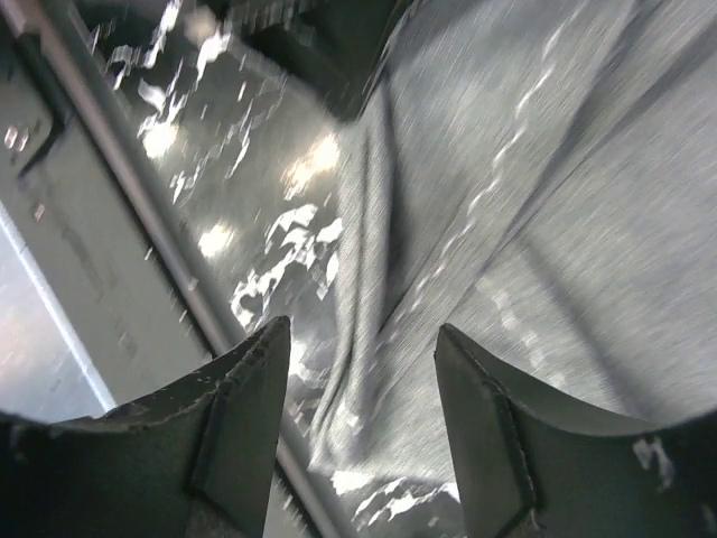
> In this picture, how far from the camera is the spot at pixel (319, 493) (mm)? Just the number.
292
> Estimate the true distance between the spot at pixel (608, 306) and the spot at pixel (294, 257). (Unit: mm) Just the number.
164
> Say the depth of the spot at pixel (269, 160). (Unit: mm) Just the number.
248
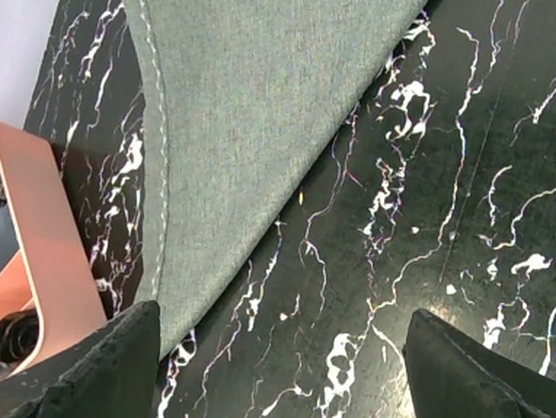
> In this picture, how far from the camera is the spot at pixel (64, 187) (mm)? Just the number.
663
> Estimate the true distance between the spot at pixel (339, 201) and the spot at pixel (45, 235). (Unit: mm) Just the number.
314
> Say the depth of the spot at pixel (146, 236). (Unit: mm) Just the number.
558
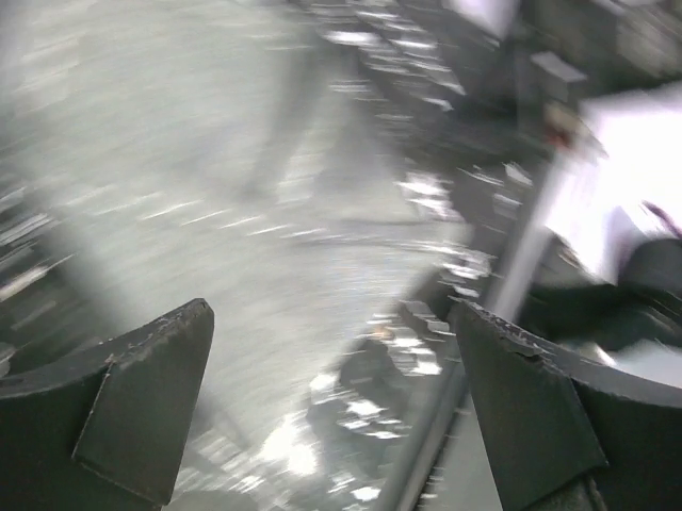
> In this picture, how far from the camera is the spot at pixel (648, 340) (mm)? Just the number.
309
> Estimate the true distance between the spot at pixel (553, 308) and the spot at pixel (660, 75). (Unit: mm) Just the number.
230
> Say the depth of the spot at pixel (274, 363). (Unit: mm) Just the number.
274
